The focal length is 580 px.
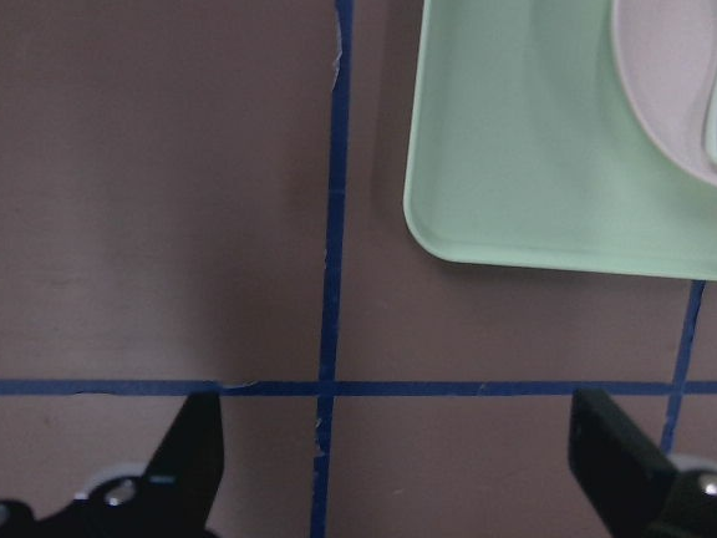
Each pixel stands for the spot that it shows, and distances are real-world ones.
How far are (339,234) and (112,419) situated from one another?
17.0 centimetres

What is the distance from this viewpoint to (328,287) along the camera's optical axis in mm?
339

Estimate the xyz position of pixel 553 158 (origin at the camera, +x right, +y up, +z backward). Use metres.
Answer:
(0.114, 0.065, -0.342)

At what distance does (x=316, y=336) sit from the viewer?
1.133 ft

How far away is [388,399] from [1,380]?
0.22m

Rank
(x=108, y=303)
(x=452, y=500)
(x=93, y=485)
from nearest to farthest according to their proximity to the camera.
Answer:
(x=108, y=303) < (x=93, y=485) < (x=452, y=500)

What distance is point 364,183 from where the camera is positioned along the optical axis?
1.079ft

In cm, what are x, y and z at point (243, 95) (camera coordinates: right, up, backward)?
(-6.1, 9.2, -30.7)

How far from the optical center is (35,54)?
287 millimetres

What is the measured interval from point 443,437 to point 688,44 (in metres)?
0.28

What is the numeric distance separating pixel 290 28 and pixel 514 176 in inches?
5.92

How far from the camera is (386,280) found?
345 mm

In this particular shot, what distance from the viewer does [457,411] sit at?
1.221 ft

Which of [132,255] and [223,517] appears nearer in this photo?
[132,255]

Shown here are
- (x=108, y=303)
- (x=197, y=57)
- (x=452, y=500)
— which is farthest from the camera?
(x=452, y=500)

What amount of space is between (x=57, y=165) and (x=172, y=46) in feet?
0.28

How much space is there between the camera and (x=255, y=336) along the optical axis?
0.34 metres

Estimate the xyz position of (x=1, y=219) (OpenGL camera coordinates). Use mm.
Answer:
(-187, 26, -302)

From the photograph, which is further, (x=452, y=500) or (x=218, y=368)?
(x=452, y=500)

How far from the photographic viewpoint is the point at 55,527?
0.10m

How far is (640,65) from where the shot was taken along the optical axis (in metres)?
0.34

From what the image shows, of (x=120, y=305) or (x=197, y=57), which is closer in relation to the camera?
(x=197, y=57)

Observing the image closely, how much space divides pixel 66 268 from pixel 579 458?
10.90 inches
